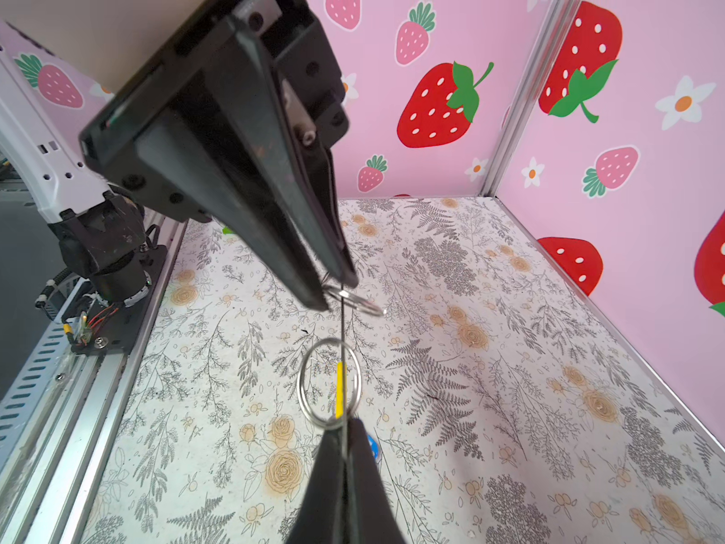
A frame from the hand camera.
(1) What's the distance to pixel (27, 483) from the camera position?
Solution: 285 mm
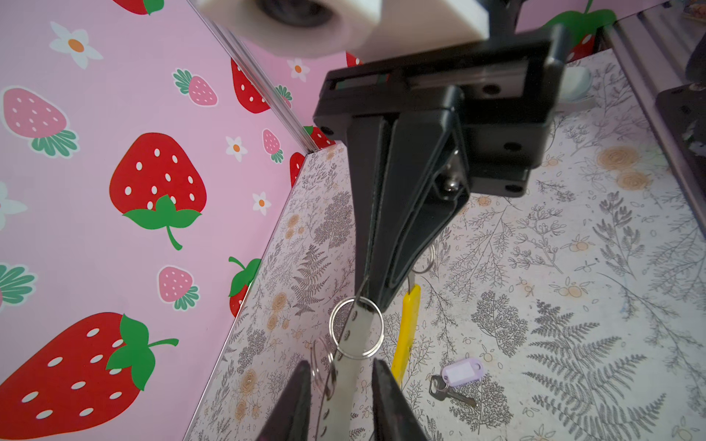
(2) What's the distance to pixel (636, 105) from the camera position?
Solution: 357 mm
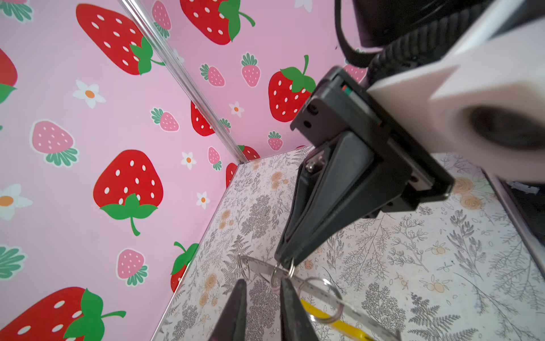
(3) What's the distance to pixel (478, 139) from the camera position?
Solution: 61 mm
